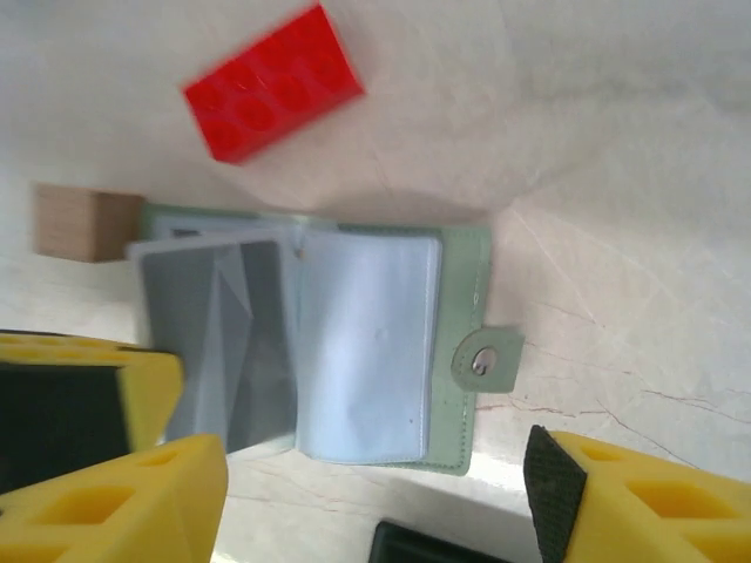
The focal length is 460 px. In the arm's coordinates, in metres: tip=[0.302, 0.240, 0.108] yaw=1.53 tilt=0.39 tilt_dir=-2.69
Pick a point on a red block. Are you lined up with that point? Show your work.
Red block: at (272, 82)
Spot straight below the gripper: (421, 344)
Gap right in the image ≈ -0.053 m
Gap up in the image ≈ 0.100 m
Image right, in the arm's axes = (cos(yaw), sin(yaw)) = (cos(1.53), sin(1.53)) = (0.041, 0.999)
Image up, in the arm's axes = (-sin(yaw), cos(yaw)) = (-0.999, 0.041)
Move = gap right * image right + gap up * image up = -0.053 * (0.041, 0.999) + 0.100 * (-0.999, 0.041) = (-0.102, -0.049) m
Goal = tip + move = (0.302, 0.240) + (-0.102, -0.049) = (0.200, 0.191) m
Length of the move = sqrt((-0.102)^2 + (-0.049)^2) = 0.113 m
Lined up (within 0.02 m)? 0.113 >= 0.02, so no
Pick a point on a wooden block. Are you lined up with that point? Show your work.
Wooden block: at (82, 223)
Spot straight below the gripper: (421, 344)
Gap right in the image ≈ -0.134 m
Gap up in the image ≈ 0.050 m
Image right, in the arm's axes = (cos(yaw), sin(yaw)) = (cos(1.53), sin(1.53)) = (0.041, 0.999)
Image up, in the arm's axes = (-sin(yaw), cos(yaw)) = (-0.999, 0.041)
Move = gap right * image right + gap up * image up = -0.134 * (0.041, 0.999) + 0.050 * (-0.999, 0.041) = (-0.055, -0.132) m
Goal = tip + move = (0.302, 0.240) + (-0.055, -0.132) = (0.247, 0.108) m
Length of the move = sqrt((-0.055)^2 + (-0.132)^2) = 0.143 m
Lined up (within 0.02 m)? 0.143 >= 0.02, so no
